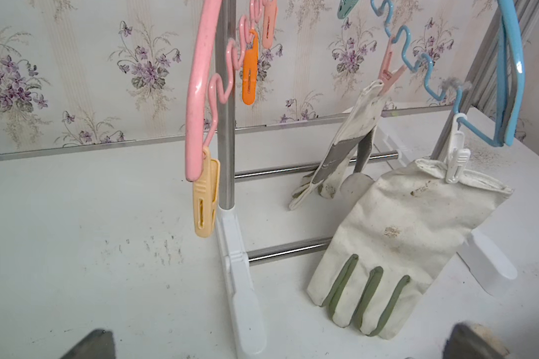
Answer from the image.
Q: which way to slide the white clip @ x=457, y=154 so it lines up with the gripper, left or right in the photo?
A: Left.
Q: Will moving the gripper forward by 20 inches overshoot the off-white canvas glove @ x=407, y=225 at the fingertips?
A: Yes.
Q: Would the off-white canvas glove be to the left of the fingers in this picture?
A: No.
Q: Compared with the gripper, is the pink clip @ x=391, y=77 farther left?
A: No.
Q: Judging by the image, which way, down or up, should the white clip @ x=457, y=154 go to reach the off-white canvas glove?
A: Down.
